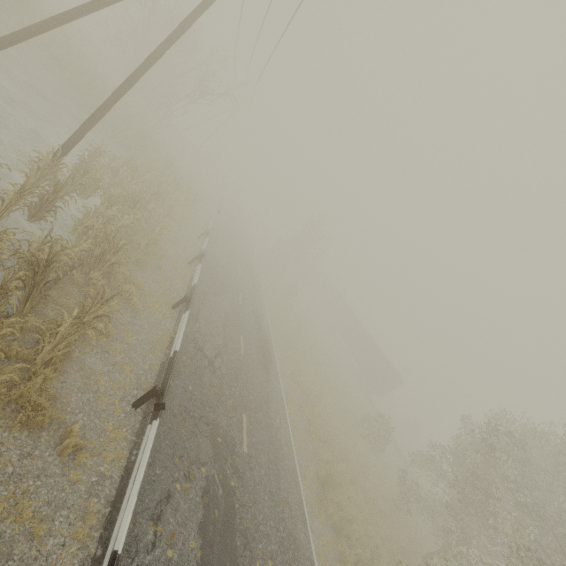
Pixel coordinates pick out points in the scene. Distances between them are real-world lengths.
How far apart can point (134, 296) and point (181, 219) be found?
1106cm

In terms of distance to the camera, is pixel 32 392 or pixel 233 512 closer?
pixel 32 392

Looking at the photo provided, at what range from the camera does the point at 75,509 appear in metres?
5.04

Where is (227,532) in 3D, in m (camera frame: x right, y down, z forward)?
(-1.38, 6.23, 7.06)

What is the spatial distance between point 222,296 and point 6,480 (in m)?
12.5

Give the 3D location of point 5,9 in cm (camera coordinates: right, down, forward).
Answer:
(-1672, -1650, 1706)

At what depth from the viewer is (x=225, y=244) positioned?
997 inches

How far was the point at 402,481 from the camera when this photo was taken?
63.2 ft

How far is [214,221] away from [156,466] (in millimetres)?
23918

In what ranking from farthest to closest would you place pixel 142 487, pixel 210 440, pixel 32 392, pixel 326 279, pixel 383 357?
pixel 326 279, pixel 383 357, pixel 210 440, pixel 142 487, pixel 32 392

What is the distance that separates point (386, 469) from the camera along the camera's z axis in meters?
22.8

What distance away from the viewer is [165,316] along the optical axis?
36.4 feet

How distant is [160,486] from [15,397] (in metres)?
3.53

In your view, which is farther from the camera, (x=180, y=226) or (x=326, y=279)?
(x=326, y=279)

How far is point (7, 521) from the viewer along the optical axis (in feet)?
14.0

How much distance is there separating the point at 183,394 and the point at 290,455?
6.08 metres

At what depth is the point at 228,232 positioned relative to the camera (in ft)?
98.0

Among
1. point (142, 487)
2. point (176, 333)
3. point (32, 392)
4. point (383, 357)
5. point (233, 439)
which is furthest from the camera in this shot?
point (383, 357)

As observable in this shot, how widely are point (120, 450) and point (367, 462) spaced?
1996cm

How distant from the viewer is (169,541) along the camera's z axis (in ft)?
19.1

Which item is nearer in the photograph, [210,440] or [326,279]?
[210,440]

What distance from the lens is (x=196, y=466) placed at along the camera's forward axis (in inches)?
298
